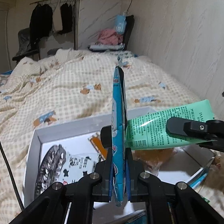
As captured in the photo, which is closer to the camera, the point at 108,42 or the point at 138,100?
the point at 138,100

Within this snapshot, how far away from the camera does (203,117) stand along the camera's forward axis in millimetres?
108

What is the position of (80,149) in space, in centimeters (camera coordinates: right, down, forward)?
(-5.7, 6.7, 20.8)

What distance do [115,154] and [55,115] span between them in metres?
0.230

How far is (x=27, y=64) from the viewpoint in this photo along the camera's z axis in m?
0.615

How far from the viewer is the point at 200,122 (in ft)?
0.322

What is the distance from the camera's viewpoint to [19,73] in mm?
569

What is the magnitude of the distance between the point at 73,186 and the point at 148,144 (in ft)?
0.293

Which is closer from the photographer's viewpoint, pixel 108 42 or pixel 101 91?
pixel 101 91

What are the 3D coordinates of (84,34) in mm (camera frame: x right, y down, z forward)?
(-462, -1282, 1695)

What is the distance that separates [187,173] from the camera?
5.88 inches

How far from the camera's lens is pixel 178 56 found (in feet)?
2.535

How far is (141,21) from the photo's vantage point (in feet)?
3.672

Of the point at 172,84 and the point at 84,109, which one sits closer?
the point at 84,109

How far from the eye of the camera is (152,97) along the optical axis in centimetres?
36.3

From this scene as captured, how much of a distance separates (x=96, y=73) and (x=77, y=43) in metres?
1.746

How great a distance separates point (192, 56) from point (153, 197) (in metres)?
0.907
